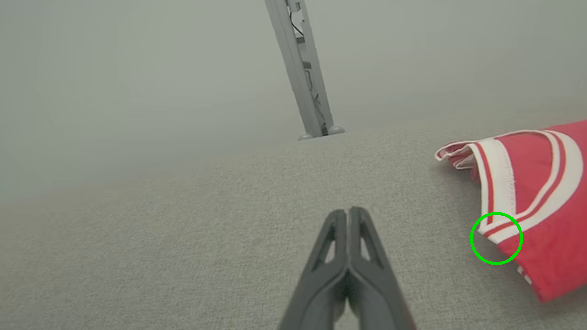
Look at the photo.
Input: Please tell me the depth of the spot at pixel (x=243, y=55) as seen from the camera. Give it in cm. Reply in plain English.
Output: The spot at pixel (x=243, y=55) sits about 72.1 centimetres away.
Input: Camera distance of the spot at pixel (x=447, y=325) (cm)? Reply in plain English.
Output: Looks like 18.8 centimetres.
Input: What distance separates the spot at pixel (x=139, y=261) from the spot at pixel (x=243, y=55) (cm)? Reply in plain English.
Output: 50.7 centimetres or so.
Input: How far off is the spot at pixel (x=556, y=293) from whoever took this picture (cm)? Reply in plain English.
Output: Estimated at 15.1 centimetres.
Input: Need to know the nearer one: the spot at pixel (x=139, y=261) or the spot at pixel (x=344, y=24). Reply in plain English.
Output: The spot at pixel (x=139, y=261) is the nearer one.
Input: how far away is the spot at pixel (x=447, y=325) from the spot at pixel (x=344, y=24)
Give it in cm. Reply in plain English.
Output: That's roughly 60.9 centimetres.
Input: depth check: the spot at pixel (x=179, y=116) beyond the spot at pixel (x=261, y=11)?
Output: yes
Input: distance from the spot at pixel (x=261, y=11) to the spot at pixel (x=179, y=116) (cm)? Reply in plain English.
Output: About 29.9 centimetres apart.
